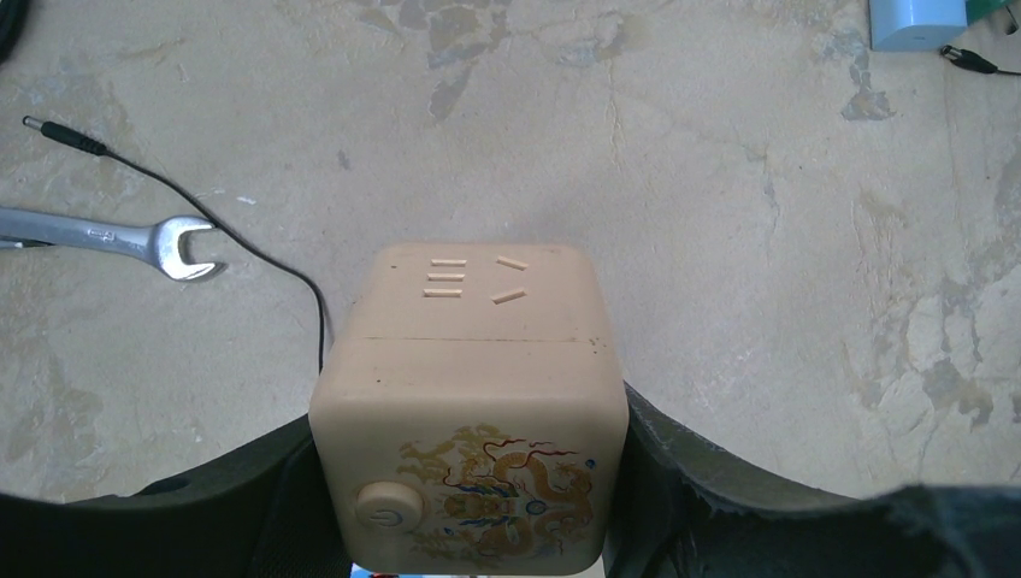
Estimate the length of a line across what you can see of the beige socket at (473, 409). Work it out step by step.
Physical span ~ 5.5 cm
Opposite edges: (311, 407), (627, 412)
Span in the image = sqrt((627 - 311)**2 + (412 - 407)**2) = 316 px
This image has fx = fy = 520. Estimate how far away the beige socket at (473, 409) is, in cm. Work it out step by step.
Distance from the camera = focal length * physical span / span in the image = 520 * 5.5 / 316 = 9.1 cm
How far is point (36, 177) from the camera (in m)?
0.25
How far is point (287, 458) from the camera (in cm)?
8.4
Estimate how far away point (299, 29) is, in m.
0.27
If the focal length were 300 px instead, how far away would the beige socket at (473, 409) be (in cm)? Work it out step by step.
Distance from the camera = focal length * physical span / span in the image = 300 * 5.5 / 316 = 5.2 cm
